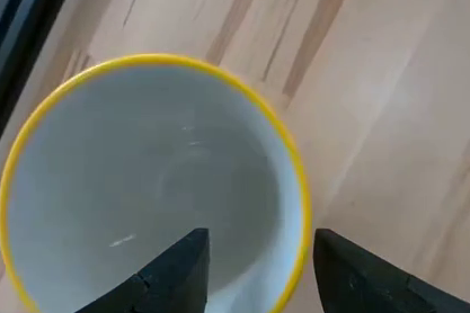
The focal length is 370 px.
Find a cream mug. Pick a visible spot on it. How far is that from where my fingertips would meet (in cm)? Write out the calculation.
Where the fingertips would meet: at (267, 246), depth ≈ 11.0 cm
Cream mug: at (149, 143), depth ≈ 13.1 cm
Forward = object depth - fingertip depth = 13.1 - 11.0 = 2.1 cm
Right of the fingertips ≈ -4.0 cm
Down from the fingertips ≈ -3.3 cm
Distance = √(forward² + right² + down²) = √(2.1² + (-4.0)² + (-3.3)²) = 5.6 cm
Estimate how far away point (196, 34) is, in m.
0.196
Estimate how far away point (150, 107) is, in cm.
11.2
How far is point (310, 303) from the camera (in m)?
0.194
